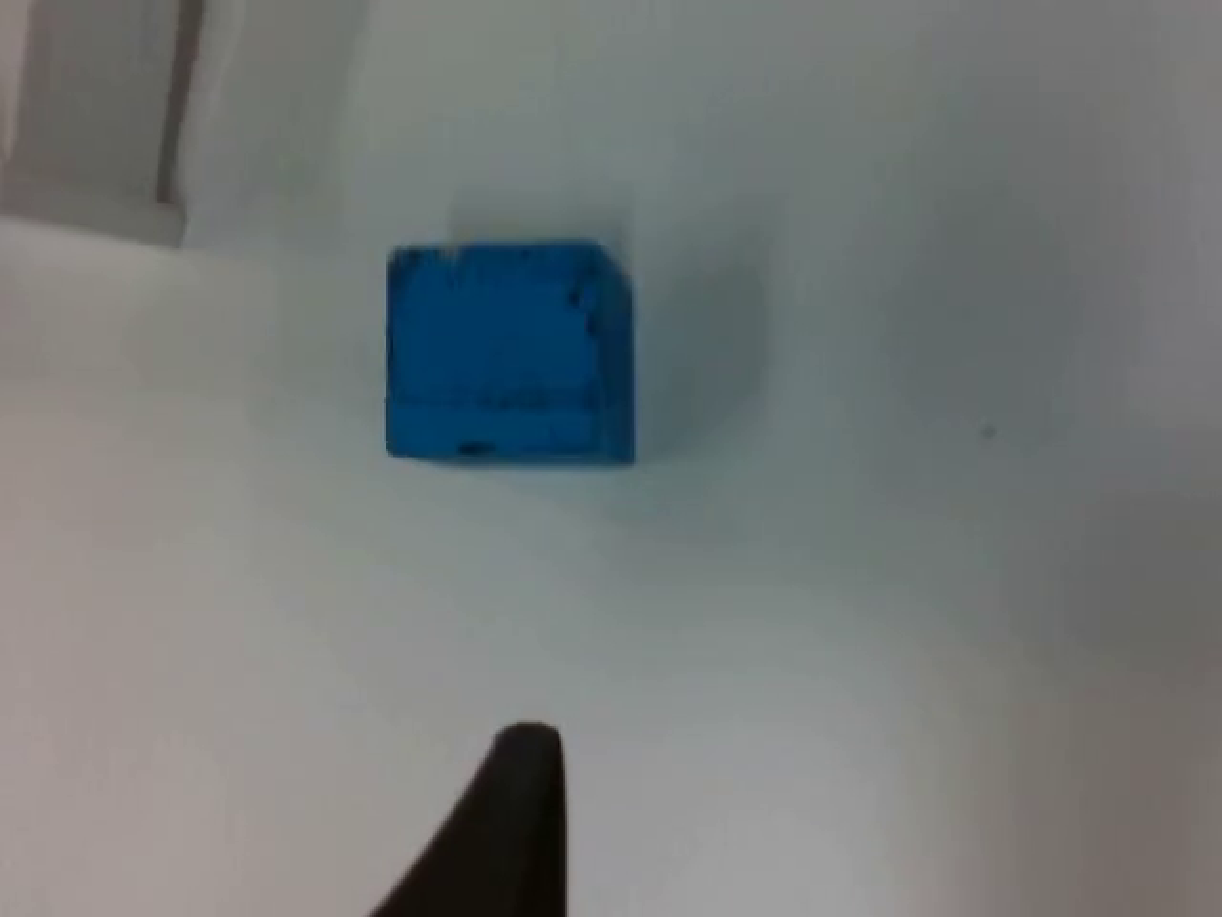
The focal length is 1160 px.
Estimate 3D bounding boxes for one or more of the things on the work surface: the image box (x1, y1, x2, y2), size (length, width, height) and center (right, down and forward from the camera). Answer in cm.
1. blue block: [386, 243, 634, 464]; [5.2, 4.9, 5.0]; [-2.1, -2.1, 28.7] cm

